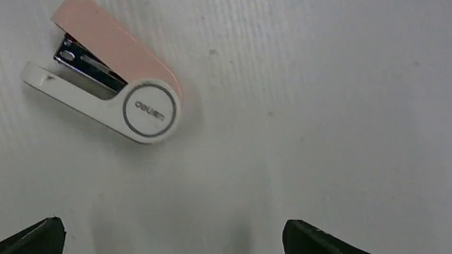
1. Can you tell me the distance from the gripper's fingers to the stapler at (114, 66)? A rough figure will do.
roughly 0.07 m
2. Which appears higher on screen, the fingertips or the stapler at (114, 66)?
the stapler at (114, 66)
